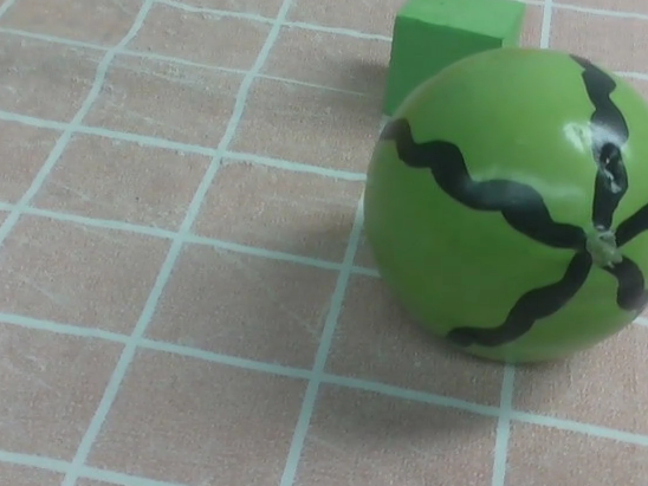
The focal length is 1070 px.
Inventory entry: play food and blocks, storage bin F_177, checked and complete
Q1. Could you estimate how far the point at (x=412, y=71) is from the camera? Answer in a sentence.
A1. The camera is separated from the point at (x=412, y=71) by 0.337 m.

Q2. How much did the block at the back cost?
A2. Can't tell from the photo

Q3. From where this photo was taken, how far away is the point at (x=318, y=257)? Answer in a sentence.
A3. The estimated depth of the point at (x=318, y=257) from the camera is 0.307 m.

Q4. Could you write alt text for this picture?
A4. A striped green toy watermelon sits in front of a green block on a pinkish surface with pale grid lines.

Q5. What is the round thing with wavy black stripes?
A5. A toy watermelon

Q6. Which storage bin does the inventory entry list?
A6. F_177

Q7. How far off is the point at (x=218, y=264) from whoever took this picture? Tell me briefly.
A7. The point at (x=218, y=264) sits 0.303 m from the camera.

Q8. Is the toy watermelon at (x=524, y=203) nearer than 0.3 m to the camera or not?
A8. Yep

